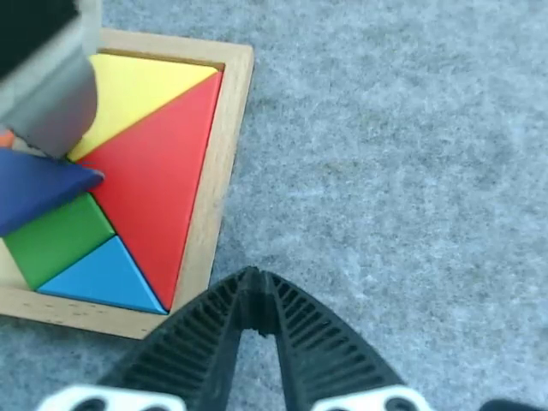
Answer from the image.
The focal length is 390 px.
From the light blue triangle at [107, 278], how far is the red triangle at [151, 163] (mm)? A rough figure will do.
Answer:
44 mm
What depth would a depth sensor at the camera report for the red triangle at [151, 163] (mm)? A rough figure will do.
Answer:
146 mm
